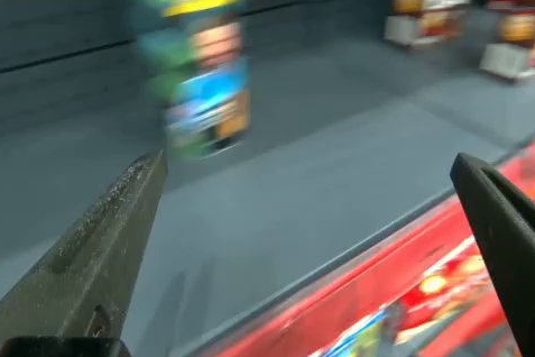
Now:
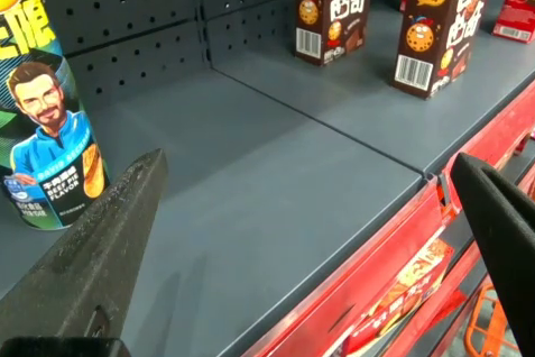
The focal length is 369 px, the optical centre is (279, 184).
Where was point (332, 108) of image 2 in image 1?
[425, 88]
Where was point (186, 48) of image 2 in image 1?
[290, 28]
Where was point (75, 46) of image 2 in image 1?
hidden
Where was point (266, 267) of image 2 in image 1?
[373, 201]
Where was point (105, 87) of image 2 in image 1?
hidden
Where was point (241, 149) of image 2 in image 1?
[344, 113]
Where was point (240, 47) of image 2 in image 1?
[335, 32]
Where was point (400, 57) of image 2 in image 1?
[493, 47]
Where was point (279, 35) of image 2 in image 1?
[371, 24]
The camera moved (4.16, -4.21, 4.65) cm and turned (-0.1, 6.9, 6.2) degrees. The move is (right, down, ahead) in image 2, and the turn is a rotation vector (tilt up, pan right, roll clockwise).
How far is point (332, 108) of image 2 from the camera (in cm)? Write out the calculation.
Match in image 1: (425, 88)
Lens distortion: small
Corrected for the turn = (425, 88) rotated by (0.1, -6.9, -6.2) degrees = (365, 79)
Shift in x = 365 - 332 = 33 px
Pixels from centre = 365 - 279 = 86 px
Depth = (focal length * move right - pixels from centre * move ahead) / shift = (369 * 4.16 - 86 * 4.65) / 33 = (1535.04 - 399.9) / 33 = 1135.14 / 33 = 34.4 cm
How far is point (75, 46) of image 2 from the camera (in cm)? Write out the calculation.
Match in image 1: hidden, so can't triangulate
Depth ≈ 33.9 cm
